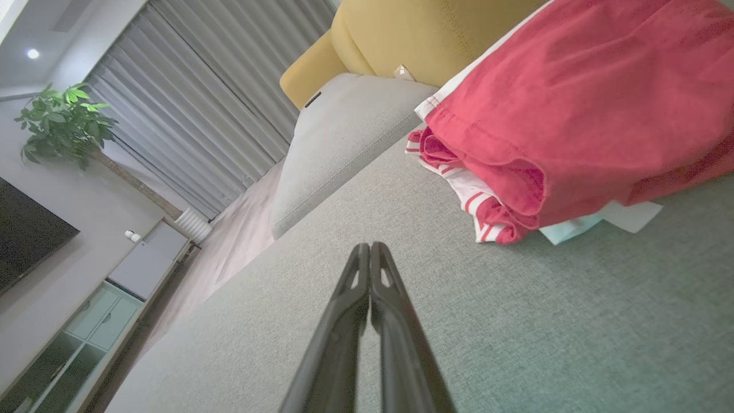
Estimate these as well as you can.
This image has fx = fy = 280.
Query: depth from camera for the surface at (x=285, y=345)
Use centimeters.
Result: 24.5 cm.
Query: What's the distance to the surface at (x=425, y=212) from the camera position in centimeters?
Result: 24.7 cm.
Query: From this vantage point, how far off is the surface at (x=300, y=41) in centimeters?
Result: 319.2 cm.
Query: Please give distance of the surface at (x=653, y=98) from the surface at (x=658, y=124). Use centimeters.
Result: 1.9 cm.
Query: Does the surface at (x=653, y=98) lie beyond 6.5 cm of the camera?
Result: Yes.
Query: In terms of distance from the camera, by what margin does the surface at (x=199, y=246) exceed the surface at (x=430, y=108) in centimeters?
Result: 289.8 cm.
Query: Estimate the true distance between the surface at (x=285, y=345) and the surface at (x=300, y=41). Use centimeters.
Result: 377.6 cm.
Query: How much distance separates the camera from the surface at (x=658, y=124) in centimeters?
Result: 12.6 cm.
